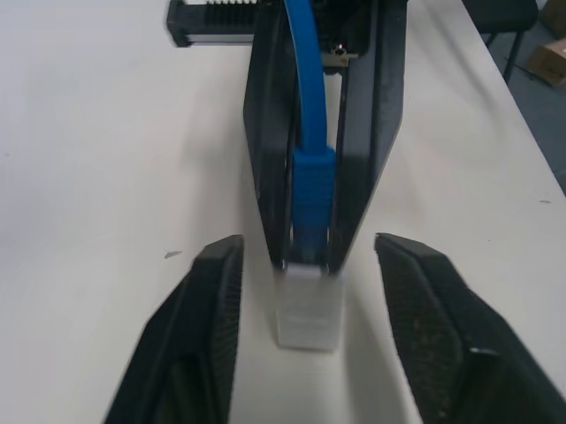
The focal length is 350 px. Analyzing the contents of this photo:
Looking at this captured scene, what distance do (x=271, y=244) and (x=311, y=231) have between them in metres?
0.011

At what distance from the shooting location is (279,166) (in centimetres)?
8.9

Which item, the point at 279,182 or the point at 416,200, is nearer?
the point at 279,182

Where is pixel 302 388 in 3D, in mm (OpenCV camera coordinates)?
(6, 54, 106)

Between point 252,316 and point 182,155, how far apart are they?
3.53 inches

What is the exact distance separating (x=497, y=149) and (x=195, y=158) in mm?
145

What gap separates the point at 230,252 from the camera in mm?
97

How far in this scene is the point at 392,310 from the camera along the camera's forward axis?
9.8 cm

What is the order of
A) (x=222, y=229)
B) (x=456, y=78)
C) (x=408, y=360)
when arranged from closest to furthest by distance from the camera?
1. (x=408, y=360)
2. (x=222, y=229)
3. (x=456, y=78)

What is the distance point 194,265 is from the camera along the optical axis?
87 mm

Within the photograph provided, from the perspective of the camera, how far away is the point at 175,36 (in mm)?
115

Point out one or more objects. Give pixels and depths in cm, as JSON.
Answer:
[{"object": "white coupler", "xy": [309, 311], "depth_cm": 10.2}]

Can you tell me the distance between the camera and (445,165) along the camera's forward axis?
0.160m

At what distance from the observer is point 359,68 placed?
9.2 centimetres

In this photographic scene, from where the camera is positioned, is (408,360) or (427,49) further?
(427,49)

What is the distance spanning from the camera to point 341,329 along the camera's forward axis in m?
0.117

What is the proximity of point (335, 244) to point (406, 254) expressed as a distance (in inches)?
0.69

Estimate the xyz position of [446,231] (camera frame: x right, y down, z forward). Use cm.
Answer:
(6.5, 0.7, 13.8)
